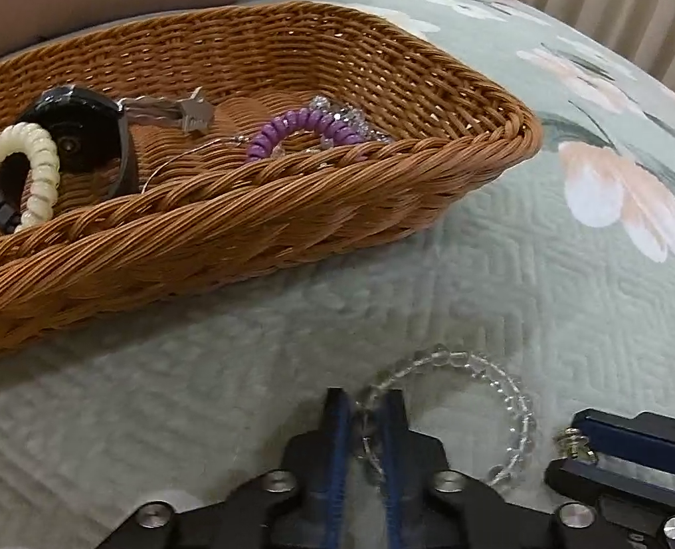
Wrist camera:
Query: Pick the nearer of the point at column 606, row 230 and the point at column 191, row 157.
Result: Going with the point at column 191, row 157.
Query: Pick the nearer of the point at column 210, row 67 and the point at column 410, row 341.
Result: Going with the point at column 410, row 341.
Query: Pick the nearer of the point at column 519, row 193 and the point at column 449, row 410.
Result: Going with the point at column 449, row 410.
